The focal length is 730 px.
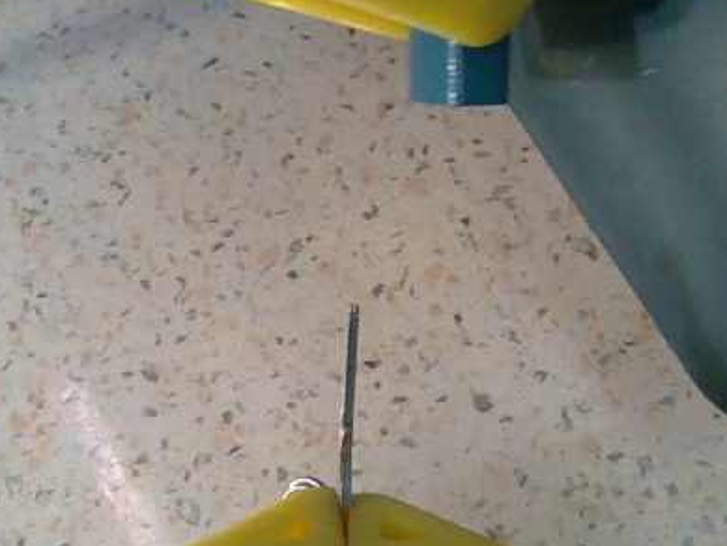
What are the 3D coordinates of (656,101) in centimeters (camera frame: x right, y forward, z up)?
(3.6, 9.0, 2.1)

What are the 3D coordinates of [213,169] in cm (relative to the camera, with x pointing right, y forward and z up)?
(-3.5, 17.0, 2.4)

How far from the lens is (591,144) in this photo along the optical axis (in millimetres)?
105

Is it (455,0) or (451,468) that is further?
(451,468)

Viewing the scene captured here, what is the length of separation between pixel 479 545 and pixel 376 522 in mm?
12

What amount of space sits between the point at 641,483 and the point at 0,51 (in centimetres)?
19.0

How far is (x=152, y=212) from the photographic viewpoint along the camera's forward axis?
0.558 feet

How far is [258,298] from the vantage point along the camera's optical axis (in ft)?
0.52

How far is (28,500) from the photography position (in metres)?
0.15

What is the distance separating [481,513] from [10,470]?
10.2 centimetres

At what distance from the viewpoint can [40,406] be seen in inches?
6.35

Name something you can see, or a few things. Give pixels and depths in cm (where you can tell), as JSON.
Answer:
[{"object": "small blue stub", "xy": [456, 66], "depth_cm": 8.6}, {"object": "thin dark metal key", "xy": [350, 384]}]

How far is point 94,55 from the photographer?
7.40 inches

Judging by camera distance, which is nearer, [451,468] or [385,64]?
[451,468]

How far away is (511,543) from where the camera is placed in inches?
5.27

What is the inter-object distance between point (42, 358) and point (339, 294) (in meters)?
0.07

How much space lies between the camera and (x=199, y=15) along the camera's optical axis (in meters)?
0.18
